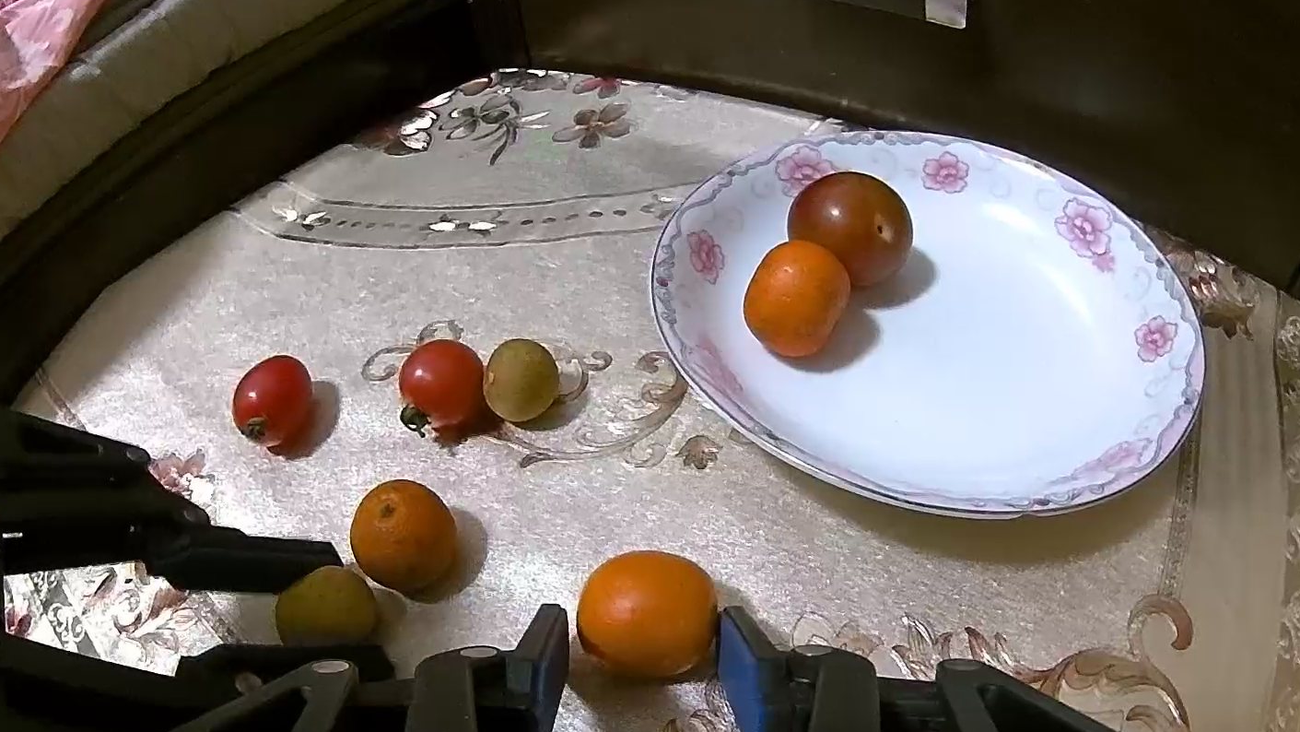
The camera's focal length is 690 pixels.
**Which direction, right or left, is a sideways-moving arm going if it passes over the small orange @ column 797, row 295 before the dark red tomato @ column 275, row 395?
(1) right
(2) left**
2

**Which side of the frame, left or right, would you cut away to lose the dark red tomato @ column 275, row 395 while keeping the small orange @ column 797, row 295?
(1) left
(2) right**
1

